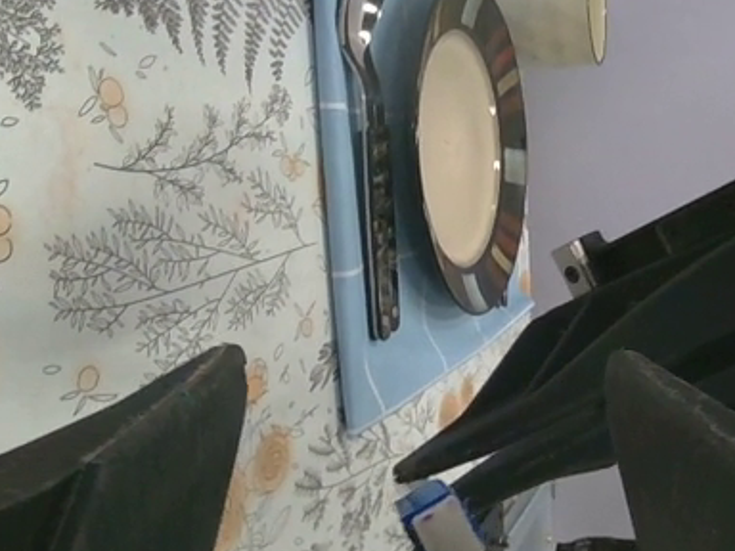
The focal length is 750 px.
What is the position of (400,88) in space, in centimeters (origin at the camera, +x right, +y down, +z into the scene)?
(2.0, -10.7, 43.2)

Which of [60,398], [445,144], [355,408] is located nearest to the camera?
[60,398]

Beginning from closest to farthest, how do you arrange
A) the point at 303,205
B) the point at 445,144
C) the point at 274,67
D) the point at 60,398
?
1. the point at 60,398
2. the point at 274,67
3. the point at 303,205
4. the point at 445,144

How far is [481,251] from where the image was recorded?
543 millimetres

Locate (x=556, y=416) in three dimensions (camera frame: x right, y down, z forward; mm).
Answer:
(47, 35, 182)

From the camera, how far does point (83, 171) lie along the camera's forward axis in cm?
24.4

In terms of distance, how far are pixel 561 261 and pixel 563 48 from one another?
371 mm

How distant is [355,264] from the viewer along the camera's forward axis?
393mm

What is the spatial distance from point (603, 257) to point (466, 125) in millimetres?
308

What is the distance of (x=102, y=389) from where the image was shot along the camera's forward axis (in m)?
0.252

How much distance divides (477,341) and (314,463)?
221mm

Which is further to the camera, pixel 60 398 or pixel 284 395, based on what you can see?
pixel 284 395

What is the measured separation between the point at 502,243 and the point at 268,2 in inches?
11.55

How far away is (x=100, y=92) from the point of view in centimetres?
25.0

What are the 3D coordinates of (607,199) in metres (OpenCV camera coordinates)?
(0.241, -0.076, 0.733)

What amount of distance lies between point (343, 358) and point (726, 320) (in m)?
0.239

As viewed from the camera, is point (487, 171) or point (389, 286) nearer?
point (389, 286)

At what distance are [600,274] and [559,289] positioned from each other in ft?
1.777

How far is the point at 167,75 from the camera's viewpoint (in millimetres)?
278

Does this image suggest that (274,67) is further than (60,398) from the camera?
Yes

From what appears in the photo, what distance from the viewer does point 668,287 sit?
178 mm

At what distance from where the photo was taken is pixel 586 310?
213 mm

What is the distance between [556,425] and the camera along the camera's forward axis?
18.2cm
